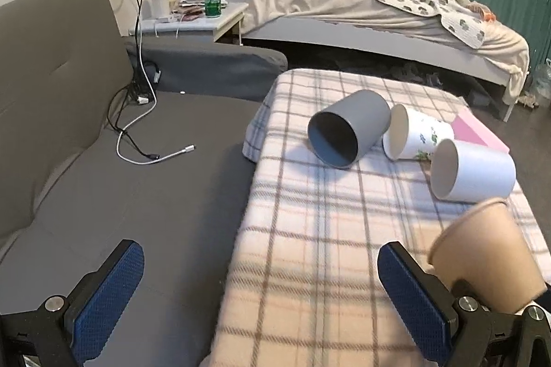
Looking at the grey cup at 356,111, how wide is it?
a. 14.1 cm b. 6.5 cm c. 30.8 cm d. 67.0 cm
b
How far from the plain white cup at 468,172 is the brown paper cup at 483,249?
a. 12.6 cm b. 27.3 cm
a
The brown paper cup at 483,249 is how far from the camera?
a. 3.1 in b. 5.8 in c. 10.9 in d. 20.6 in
b
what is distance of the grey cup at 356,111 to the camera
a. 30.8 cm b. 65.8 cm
a
